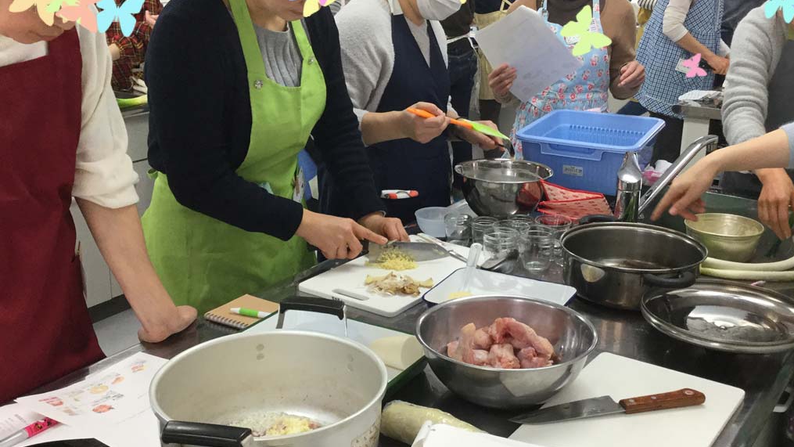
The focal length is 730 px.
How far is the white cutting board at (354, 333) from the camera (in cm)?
125.1
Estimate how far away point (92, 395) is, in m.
1.05
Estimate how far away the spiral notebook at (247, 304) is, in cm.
134.0
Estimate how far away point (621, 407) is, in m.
1.07
